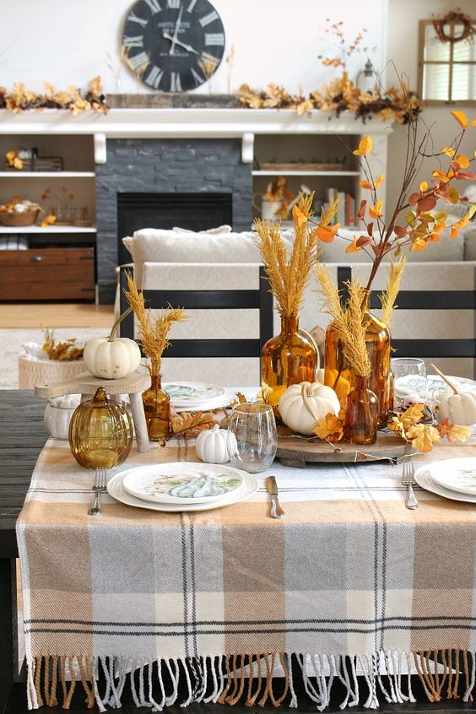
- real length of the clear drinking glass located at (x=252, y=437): 0.13 m
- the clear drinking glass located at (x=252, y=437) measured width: 0.09 m
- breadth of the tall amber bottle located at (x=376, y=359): 0.13 m
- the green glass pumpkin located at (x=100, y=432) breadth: 0.12 m
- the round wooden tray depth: 2.58 m
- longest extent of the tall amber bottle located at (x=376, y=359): 0.27 m
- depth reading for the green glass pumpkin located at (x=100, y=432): 2.55 m
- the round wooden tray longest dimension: 0.26 m
